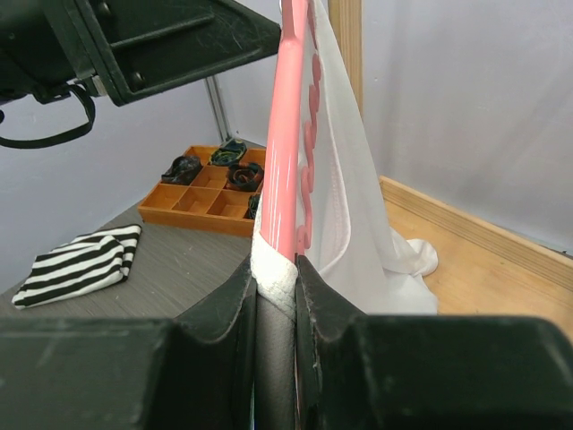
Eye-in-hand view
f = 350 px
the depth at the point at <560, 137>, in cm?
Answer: About 53.8 centimeters
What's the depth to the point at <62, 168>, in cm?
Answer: About 77.0 centimeters
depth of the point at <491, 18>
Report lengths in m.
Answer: About 0.505 meters
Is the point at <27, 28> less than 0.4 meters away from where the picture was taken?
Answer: Yes
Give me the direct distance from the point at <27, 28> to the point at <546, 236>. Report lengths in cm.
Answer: About 78.4 centimeters
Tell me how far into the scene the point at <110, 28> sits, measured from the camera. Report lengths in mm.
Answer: About 159 millimeters
